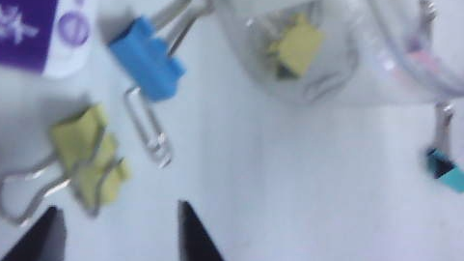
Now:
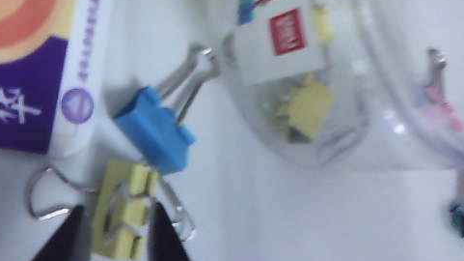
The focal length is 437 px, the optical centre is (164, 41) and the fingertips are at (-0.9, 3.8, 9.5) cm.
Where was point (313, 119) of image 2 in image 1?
[302, 57]
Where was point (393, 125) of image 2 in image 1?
[384, 62]
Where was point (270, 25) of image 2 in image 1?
out of view
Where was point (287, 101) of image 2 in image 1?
[279, 39]
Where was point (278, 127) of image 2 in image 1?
[268, 63]
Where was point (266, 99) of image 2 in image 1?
[258, 34]
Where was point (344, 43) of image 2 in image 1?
out of view
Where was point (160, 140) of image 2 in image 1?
[152, 69]
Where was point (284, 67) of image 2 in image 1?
out of view
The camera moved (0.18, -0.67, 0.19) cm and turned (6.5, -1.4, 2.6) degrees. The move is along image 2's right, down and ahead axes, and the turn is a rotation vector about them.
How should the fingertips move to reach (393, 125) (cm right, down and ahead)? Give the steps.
In image 1: (384, 62)
Lens distortion: small
With the camera's turn undone = (384, 62) rotated by (-6.5, 1.4, -2.6) degrees = (402, 102)
Disparity in y = 102 - 125 = -23 px
Pixels from centre = 102 - 41 = 61 px
Depth = (focal length * move down - pixels from centre * move ahead) / disparity = (437 * (-0.67) - 61 * 0.19) / (-23) = (-292.79 - 11.59) / (-23) = -304.38 / (-23) = 13.2 cm
Right of the camera = (x - centre x) * depth / focal length = (393 - 164) * 13.2 / 437 = 6.9 cm
Down from the camera = (y - centre y) * depth / focal length = (125 - 41) * 13.2 / 437 = 2.5 cm
From the fingertips = (right, down, depth) - fingertips = (6.9, 2.5, 13.2) - (-0.9, 3.8, 9.5) = (7.8, -1.3, 3.7) cm
If I closed now, would that point be between the fingertips? no
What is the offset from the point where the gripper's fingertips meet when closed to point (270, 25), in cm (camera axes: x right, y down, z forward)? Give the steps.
In image 1: out of view, so can't triangulate
Depth: about 15.0 cm
Right of the camera = (x - centre x) * depth / focal length = (270 - 164) * 15.0 / 437 = 3.6 cm
Down from the camera = (y - centre y) * depth / focal length = (25 - 41) * 15.0 / 437 = -0.5 cm
From the fingertips = (right, down, depth) - fingertips = (3.6, -0.5, 15.0) - (-0.9, 3.8, 9.5) = (4.5, -4.3, 5.5) cm
If I closed now, would that point be between the fingertips? no
